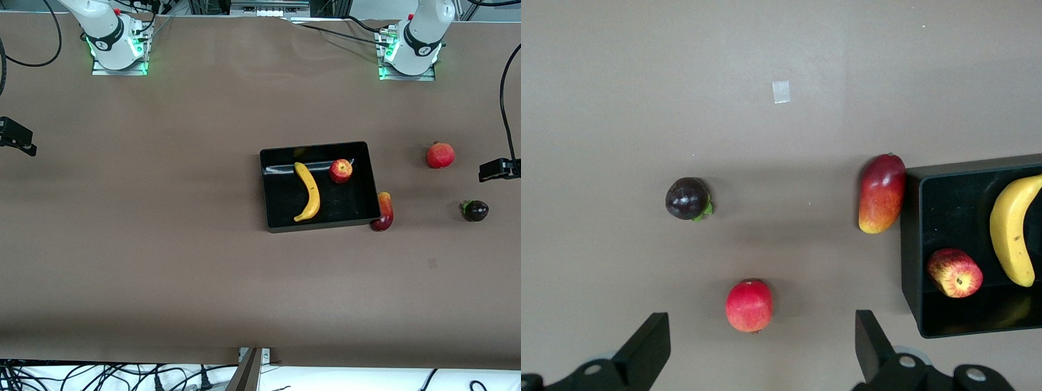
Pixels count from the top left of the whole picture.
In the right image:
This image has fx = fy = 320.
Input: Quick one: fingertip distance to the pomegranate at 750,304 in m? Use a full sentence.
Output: Measured at the fingertips, my distance to the pomegranate at 750,304 is 0.332 m.
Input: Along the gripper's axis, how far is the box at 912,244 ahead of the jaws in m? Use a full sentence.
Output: Along where the gripper points, the separation between its tips and the box at 912,244 is 0.286 m.
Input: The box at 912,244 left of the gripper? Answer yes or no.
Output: No
